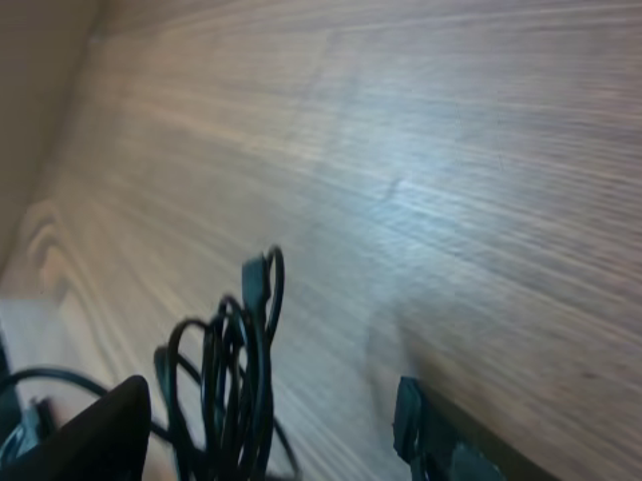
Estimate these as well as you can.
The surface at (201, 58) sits 42.9 centimeters from the camera.
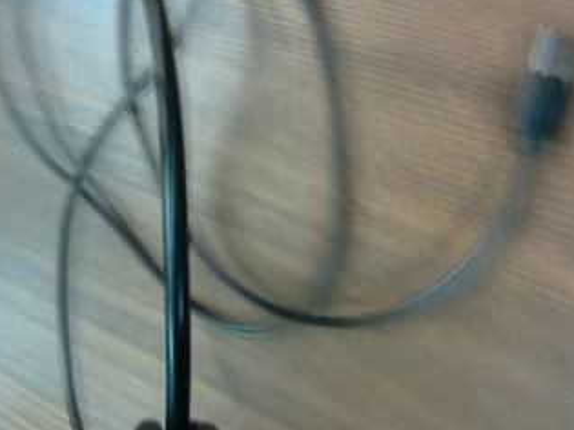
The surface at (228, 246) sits 22.4 centimeters from the camera.
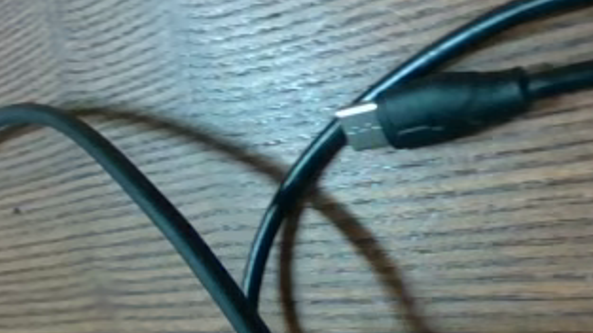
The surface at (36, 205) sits 15.6 centimeters from the camera.
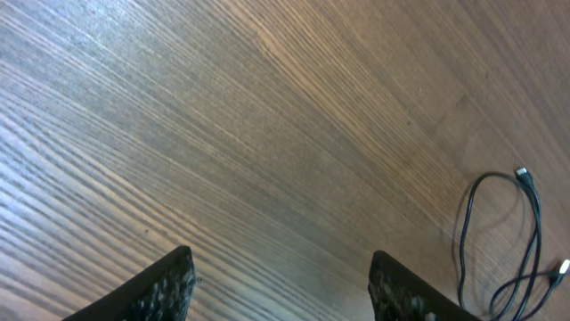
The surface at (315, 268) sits 24.2 centimeters from the camera.
